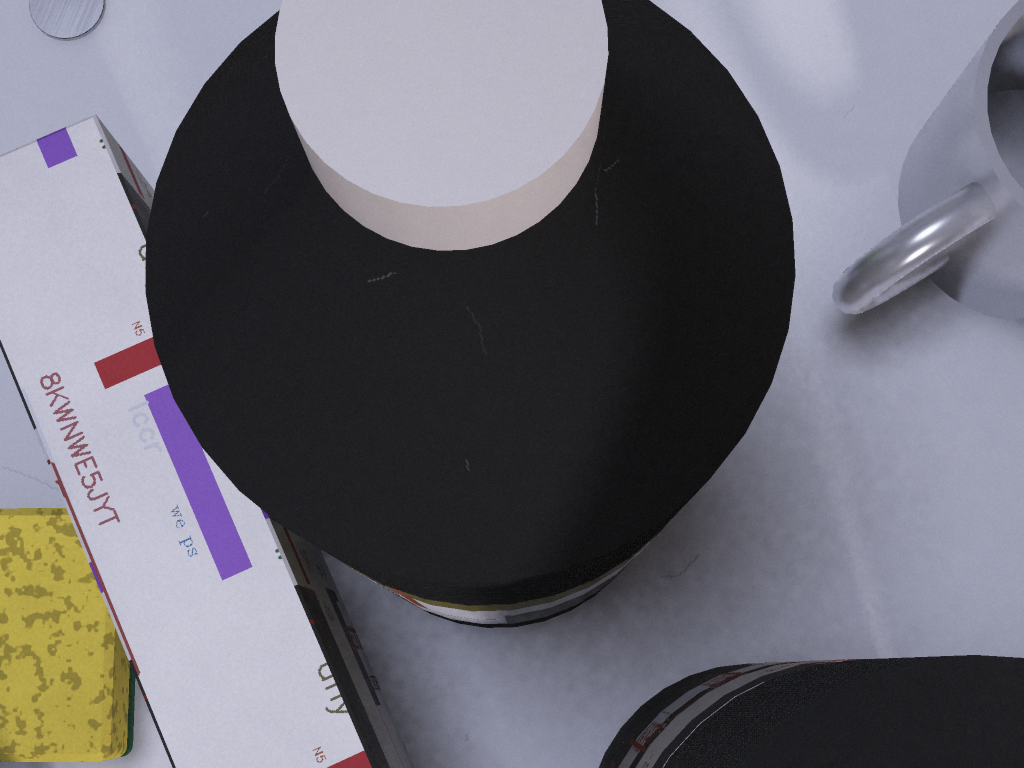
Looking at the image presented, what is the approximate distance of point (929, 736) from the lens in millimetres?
205

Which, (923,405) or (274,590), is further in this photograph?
(923,405)

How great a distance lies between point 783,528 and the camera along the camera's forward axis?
456mm

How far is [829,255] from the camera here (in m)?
0.469

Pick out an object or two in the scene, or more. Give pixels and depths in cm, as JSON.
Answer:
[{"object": "mug", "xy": [976, 189], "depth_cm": 39.9}]

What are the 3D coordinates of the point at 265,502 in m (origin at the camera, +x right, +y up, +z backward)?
(-0.032, -0.015, -0.223)

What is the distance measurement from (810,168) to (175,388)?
284 mm

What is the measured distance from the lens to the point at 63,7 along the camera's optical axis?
0.480 metres

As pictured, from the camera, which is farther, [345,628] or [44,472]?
[44,472]

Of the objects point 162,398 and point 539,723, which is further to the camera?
point 539,723

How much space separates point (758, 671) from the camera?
0.339 metres

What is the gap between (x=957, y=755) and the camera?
0.655 feet

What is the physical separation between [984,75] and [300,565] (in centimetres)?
19.3

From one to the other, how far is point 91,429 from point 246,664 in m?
0.061

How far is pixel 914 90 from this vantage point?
47.6cm

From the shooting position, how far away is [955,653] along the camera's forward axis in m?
0.451

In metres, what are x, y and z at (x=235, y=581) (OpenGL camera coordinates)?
(-0.059, -0.042, -0.363)

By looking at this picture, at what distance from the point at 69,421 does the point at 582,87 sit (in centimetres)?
24.1
